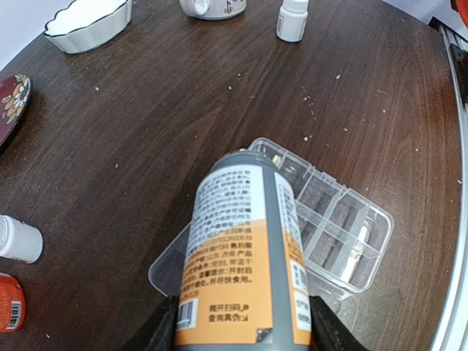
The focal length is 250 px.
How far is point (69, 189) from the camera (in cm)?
18.3
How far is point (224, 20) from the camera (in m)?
0.286
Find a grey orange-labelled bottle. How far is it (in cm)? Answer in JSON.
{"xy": [244, 301], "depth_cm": 6.8}
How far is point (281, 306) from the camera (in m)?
0.068
